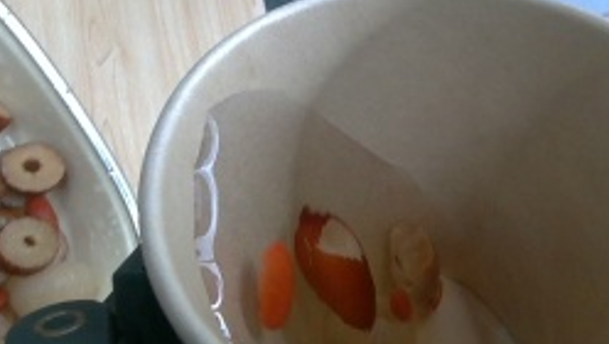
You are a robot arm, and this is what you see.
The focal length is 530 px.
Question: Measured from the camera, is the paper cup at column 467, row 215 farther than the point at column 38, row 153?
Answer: No

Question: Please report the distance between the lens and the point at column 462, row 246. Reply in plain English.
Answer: Roughly 14.6 cm from the viewpoint.

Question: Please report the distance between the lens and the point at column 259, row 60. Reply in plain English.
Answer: Estimated at 9.4 cm.

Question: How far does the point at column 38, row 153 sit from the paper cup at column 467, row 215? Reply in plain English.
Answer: They're about 13.3 cm apart.

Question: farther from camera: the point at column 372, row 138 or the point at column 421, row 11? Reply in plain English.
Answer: The point at column 372, row 138 lies farther out.

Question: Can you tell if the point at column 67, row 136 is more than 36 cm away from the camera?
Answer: No

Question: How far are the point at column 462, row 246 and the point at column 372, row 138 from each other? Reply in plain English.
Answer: The distance is about 4.5 cm.

